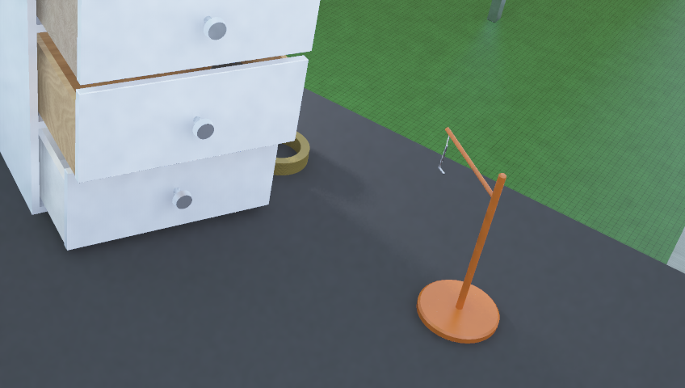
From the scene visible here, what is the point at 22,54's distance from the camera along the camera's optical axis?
4.316 ft

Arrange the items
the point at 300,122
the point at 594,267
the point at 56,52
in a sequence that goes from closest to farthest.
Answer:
the point at 56,52 < the point at 594,267 < the point at 300,122

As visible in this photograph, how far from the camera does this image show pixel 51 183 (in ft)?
4.574

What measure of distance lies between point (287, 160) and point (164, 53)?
43.7 cm

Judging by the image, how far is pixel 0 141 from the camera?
5.032ft

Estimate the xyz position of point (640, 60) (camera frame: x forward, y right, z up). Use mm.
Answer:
(4167, 1225, 550)

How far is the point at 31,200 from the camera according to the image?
1.432 meters

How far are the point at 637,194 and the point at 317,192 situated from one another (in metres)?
2.060

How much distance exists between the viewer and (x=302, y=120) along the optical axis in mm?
1754

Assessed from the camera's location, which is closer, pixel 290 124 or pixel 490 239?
pixel 290 124

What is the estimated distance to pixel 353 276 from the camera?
1.459 metres

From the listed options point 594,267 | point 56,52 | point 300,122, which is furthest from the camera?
point 300,122

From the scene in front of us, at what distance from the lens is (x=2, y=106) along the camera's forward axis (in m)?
1.476

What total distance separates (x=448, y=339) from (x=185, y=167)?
17.04 inches

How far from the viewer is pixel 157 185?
1397 millimetres

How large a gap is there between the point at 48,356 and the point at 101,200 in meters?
0.226

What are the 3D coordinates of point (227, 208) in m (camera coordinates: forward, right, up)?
(1.496, -0.170, -0.022)

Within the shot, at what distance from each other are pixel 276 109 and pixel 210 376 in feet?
1.196

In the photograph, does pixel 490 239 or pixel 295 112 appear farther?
pixel 490 239

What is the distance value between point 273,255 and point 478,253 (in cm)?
30.3

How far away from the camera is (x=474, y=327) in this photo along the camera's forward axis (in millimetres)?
1398

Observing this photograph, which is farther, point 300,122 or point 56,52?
point 300,122

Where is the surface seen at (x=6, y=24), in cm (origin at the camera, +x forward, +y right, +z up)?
(135.4, -44.9, 22.6)
